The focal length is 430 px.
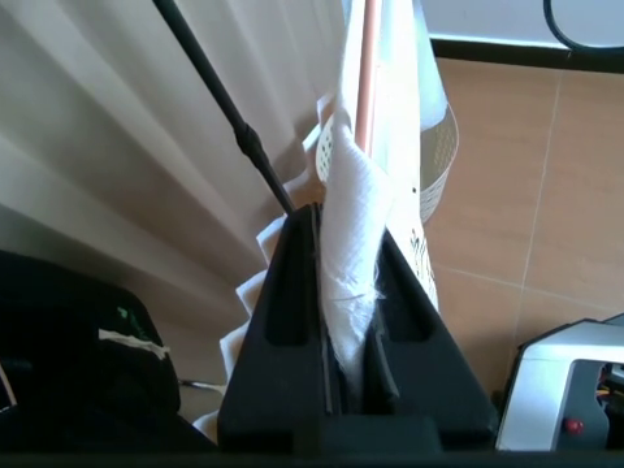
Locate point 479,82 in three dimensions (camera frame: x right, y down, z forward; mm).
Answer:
(610, -555, 1548)

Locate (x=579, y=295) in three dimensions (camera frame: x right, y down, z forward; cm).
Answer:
(74.9, 17.3, 119.3)

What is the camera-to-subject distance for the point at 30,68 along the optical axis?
1.776 feet

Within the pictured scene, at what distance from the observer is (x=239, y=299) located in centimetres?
135.8

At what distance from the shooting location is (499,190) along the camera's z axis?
1372 millimetres

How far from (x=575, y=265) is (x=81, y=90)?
129.7 cm

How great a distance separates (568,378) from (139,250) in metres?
0.94

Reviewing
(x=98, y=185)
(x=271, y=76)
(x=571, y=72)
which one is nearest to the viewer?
(x=98, y=185)

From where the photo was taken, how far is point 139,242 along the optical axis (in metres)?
0.86

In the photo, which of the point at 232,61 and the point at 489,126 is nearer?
the point at 232,61

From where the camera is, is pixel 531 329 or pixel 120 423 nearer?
pixel 120 423

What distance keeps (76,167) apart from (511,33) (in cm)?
141.9

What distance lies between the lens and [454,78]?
1583 millimetres

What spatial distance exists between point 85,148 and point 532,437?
1010 mm

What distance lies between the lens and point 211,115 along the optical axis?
3.207 ft

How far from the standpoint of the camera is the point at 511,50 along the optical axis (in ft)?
4.84

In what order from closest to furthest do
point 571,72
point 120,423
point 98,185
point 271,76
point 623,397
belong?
1. point 120,423
2. point 98,185
3. point 623,397
4. point 271,76
5. point 571,72

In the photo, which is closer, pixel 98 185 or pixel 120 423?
pixel 120 423

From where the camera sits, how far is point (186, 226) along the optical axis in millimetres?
985

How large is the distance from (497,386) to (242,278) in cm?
80.1

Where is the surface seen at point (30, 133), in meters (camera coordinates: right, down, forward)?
(-0.392, -0.141, 0.571)

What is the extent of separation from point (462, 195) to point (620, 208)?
0.44m

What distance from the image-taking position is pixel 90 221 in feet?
2.34
